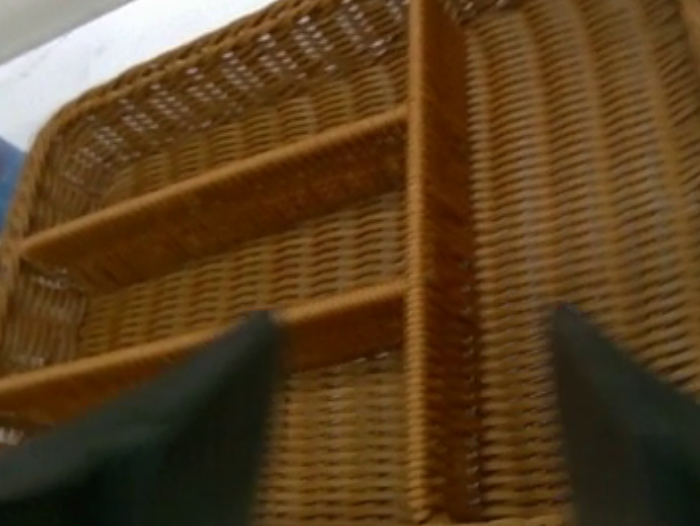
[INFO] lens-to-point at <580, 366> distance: 113 mm
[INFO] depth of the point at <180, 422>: 96 mm
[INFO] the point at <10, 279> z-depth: 444 mm
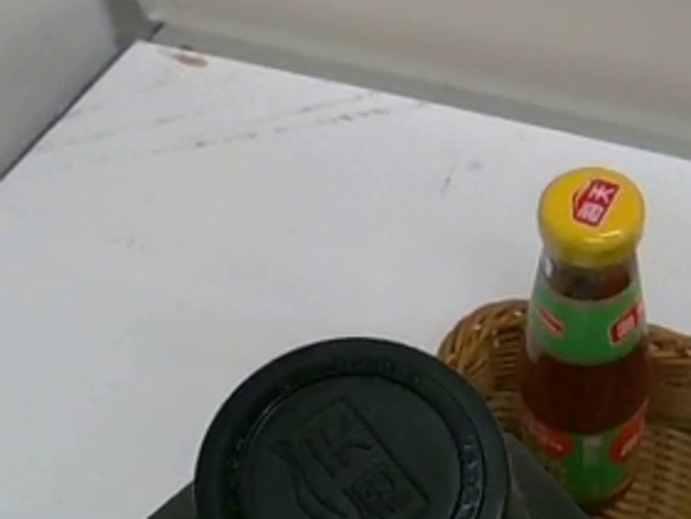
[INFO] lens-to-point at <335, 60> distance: 721 mm
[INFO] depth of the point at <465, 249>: 560 mm
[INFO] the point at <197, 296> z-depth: 574 mm
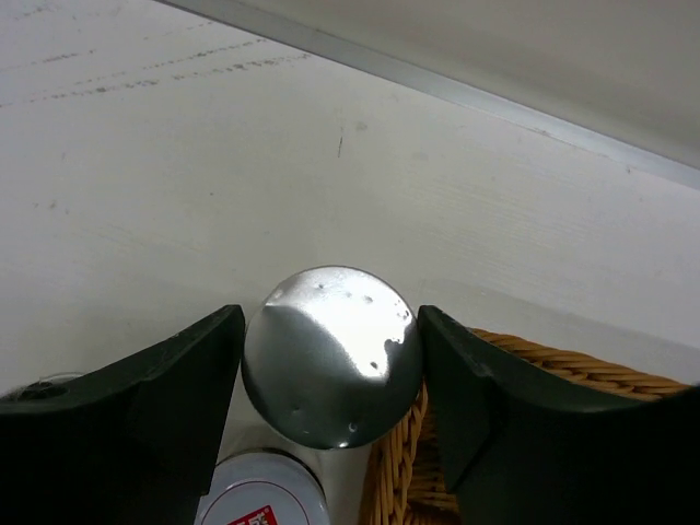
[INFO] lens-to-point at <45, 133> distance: 292 mm
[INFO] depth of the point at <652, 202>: 330 mm
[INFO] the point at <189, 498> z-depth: 103 mm
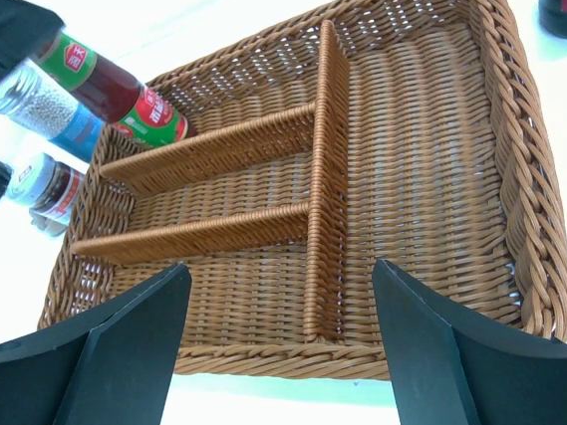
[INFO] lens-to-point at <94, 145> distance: 453 mm
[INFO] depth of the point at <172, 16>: 614 mm
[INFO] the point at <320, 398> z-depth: 255 mm
